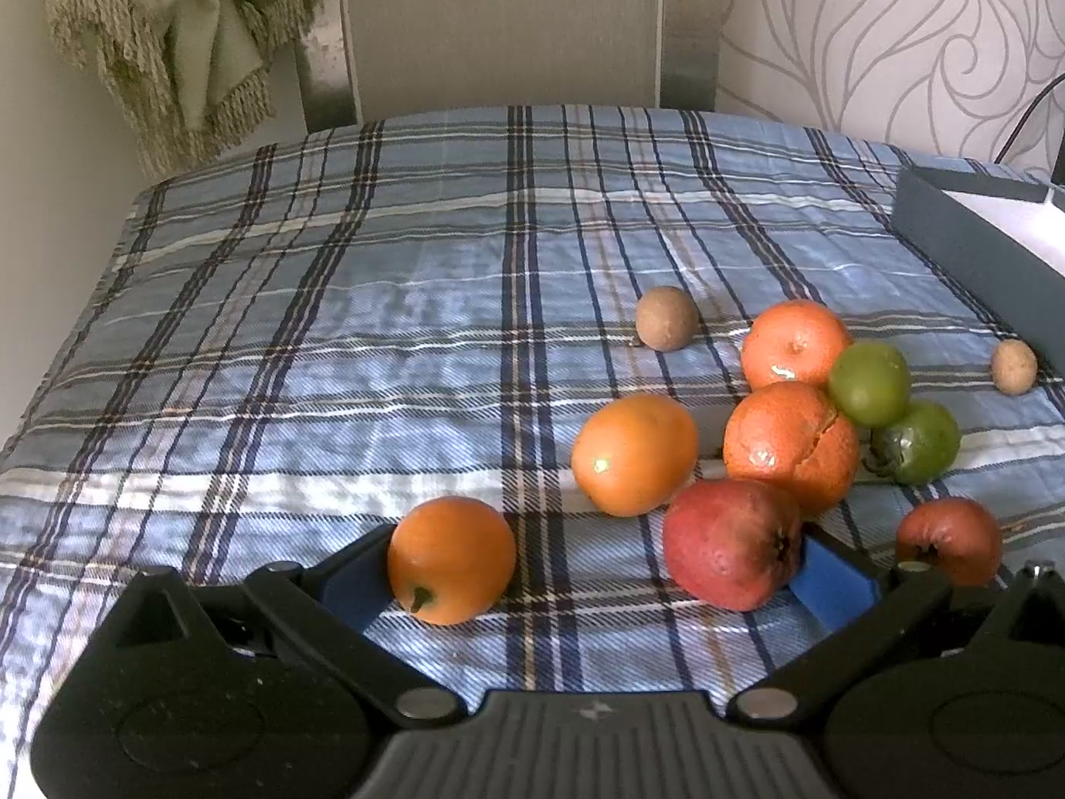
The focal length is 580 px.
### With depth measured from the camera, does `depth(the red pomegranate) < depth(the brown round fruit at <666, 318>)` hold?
yes

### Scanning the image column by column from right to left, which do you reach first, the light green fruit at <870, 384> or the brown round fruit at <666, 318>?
the light green fruit

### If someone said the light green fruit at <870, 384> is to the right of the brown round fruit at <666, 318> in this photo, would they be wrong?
no

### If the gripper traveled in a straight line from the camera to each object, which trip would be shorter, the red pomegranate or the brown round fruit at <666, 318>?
the red pomegranate

